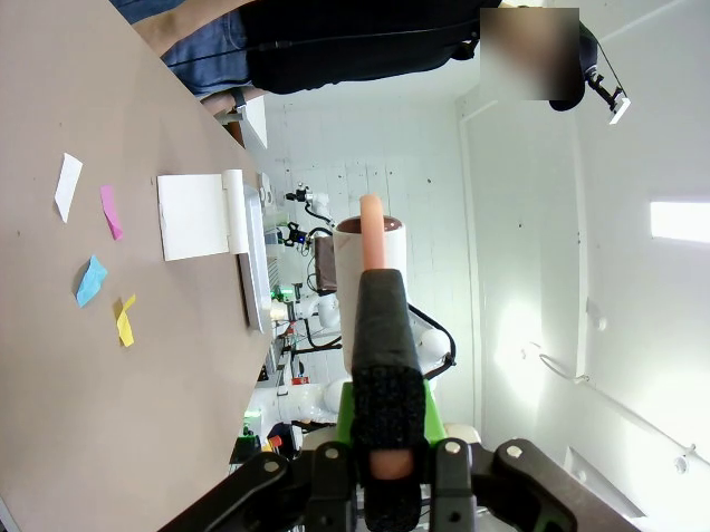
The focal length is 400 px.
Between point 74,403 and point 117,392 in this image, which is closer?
point 74,403

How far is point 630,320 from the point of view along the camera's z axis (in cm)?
189.0

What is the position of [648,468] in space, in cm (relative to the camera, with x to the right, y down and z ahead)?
(161.6, 111.1, 160.5)

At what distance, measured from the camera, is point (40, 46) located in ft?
0.62

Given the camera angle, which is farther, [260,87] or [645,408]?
[645,408]

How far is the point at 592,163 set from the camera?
2.11 m

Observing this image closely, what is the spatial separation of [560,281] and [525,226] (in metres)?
0.60

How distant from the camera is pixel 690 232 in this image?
142.7 cm

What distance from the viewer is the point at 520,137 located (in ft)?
9.49

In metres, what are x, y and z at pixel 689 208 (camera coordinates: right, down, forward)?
(1.560, -0.278, 1.416)

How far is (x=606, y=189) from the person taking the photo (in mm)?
2010

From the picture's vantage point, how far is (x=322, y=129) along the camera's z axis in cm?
391.3

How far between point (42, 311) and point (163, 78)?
14.89 inches

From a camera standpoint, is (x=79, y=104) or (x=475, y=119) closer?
(x=79, y=104)

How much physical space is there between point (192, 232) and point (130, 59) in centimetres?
22.1

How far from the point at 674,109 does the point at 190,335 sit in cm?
214.8

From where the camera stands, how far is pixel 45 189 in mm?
215
